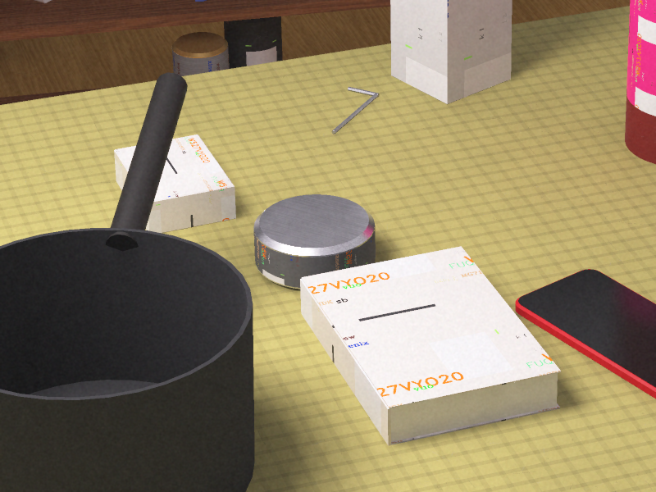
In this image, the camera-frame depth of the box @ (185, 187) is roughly 1.86 m.
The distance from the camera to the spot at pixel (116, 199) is 1.91 m.
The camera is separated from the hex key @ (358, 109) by 2.02 m.
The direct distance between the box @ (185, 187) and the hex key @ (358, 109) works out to 0.21 m.
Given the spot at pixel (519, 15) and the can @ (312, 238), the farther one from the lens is the spot at pixel (519, 15).
